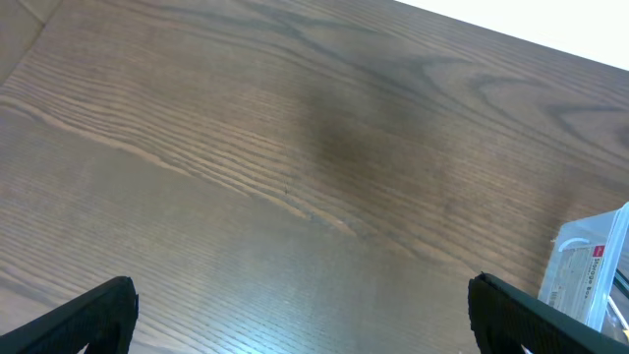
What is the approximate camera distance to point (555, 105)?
434 millimetres

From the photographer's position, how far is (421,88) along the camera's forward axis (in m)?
0.439

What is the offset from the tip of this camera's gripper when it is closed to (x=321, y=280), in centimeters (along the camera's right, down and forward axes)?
(0.7, 8.5, 27.5)

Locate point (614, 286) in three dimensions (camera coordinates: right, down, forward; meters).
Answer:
(0.348, 0.127, 0.370)

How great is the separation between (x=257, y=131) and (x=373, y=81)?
0.571 feet

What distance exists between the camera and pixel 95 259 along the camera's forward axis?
0.374m

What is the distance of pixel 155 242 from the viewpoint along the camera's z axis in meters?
0.380

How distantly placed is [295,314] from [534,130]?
389 mm

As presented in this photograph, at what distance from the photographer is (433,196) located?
0.398 m

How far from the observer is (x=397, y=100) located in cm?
43.3

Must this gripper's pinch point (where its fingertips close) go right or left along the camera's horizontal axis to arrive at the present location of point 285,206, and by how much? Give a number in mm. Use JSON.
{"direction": "left", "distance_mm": 37}

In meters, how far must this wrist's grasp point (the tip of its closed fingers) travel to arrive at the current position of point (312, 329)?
0.294

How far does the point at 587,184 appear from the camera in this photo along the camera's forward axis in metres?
0.404

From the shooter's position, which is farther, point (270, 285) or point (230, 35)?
point (230, 35)

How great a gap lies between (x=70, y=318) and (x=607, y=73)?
627 mm

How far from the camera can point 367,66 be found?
44.8 cm

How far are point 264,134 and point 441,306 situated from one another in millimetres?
299

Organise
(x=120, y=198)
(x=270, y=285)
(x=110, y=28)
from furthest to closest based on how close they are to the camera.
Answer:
(x=110, y=28)
(x=120, y=198)
(x=270, y=285)

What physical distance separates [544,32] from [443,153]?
0.234 metres

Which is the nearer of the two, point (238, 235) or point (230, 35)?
point (238, 235)

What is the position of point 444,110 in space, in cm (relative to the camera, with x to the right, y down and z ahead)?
(17.3, -9.1, 43.0)

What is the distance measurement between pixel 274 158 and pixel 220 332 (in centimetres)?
21.2

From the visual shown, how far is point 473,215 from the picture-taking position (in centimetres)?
39.2

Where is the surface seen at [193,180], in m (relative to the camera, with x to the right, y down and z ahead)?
(-0.155, 0.003, 0.401)

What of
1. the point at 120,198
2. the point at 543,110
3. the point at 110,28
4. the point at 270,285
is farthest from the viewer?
the point at 110,28

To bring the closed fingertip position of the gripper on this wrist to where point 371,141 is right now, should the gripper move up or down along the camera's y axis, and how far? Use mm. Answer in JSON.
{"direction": "up", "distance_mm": 82}

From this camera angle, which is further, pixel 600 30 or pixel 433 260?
pixel 600 30
